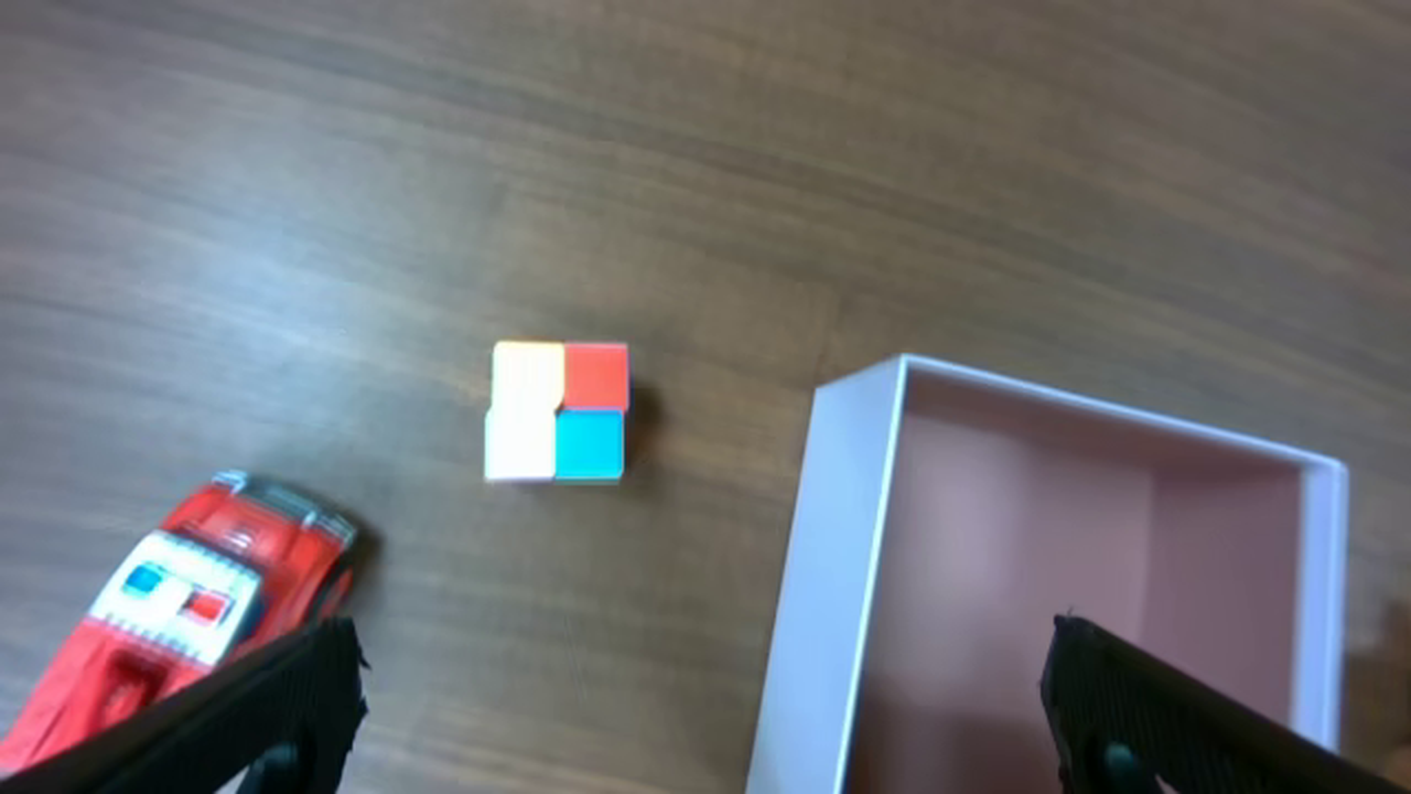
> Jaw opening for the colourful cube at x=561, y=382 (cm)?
4.9 cm.
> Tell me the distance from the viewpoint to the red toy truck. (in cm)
24.0 cm.
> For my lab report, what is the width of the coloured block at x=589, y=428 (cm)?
2.4 cm.
